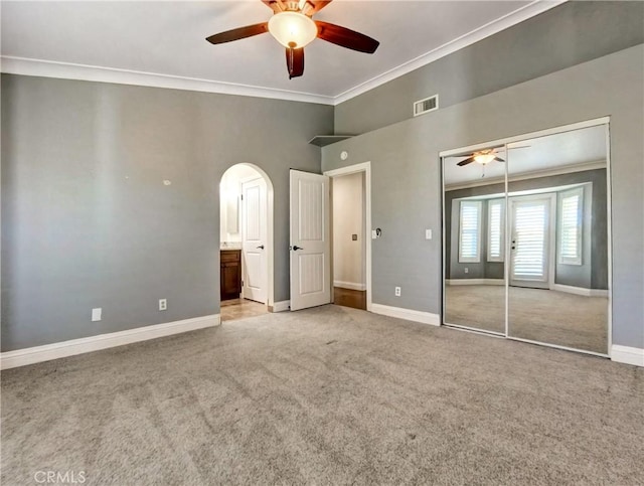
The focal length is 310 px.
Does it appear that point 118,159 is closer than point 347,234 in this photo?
Yes

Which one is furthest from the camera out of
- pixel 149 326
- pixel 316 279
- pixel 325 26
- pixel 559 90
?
pixel 316 279

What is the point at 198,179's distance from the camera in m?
3.98

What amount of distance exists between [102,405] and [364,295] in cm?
452

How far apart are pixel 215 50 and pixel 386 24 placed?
1866 millimetres

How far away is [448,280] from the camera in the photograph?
3852mm

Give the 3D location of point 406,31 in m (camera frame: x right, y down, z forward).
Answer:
(0.92, -2.31, 3.39)

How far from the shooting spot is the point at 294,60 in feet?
9.02

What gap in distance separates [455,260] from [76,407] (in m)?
3.83

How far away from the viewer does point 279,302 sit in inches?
186

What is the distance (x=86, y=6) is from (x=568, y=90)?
4.37m

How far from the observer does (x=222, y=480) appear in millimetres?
1444

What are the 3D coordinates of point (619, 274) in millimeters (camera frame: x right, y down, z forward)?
(2579, 271, 2689)

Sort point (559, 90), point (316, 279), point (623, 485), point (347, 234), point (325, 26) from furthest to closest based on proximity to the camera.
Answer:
point (347, 234)
point (316, 279)
point (559, 90)
point (325, 26)
point (623, 485)

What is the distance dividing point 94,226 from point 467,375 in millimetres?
3910

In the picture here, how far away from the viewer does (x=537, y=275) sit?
3.31 meters

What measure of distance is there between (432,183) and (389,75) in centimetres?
176

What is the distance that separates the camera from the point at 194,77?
3877mm

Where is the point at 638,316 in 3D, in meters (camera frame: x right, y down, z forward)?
(2.66, 0.62, 2.61)

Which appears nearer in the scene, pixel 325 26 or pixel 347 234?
pixel 325 26

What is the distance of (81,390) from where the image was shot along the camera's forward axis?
2.36 m

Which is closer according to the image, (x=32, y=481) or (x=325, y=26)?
(x=32, y=481)

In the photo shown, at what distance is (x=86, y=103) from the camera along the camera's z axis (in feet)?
10.8
